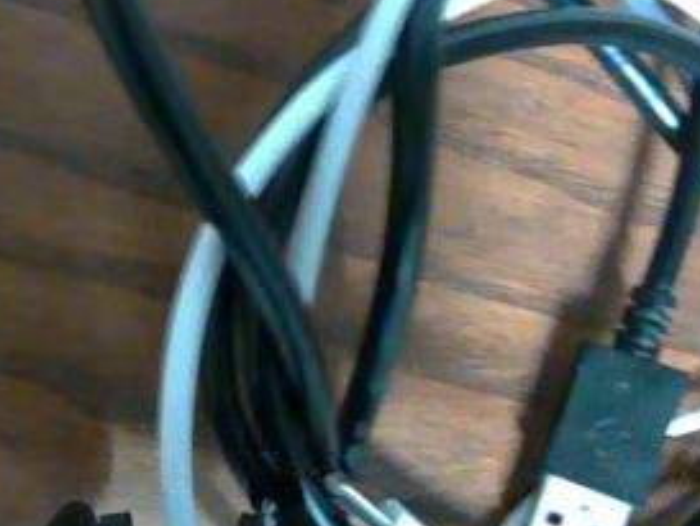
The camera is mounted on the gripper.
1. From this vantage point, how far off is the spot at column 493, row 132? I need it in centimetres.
about 12.5cm
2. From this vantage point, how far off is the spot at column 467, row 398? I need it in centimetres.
about 13.2cm
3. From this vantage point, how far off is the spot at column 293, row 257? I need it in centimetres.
about 9.3cm
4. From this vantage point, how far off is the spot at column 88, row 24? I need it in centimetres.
about 8.9cm
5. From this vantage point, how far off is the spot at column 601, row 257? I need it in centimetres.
about 14.2cm
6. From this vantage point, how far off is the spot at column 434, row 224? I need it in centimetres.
about 12.2cm
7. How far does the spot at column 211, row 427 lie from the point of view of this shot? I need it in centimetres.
about 10.6cm
